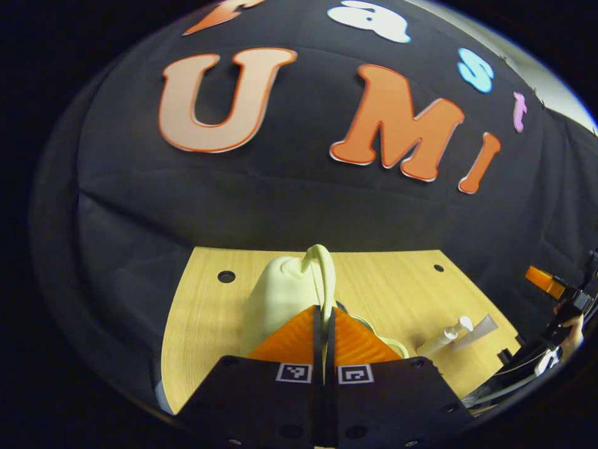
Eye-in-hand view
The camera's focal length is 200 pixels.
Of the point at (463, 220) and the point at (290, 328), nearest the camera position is the point at (290, 328).
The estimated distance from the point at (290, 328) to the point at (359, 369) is 6 centimetres.
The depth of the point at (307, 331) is 10 centimetres.
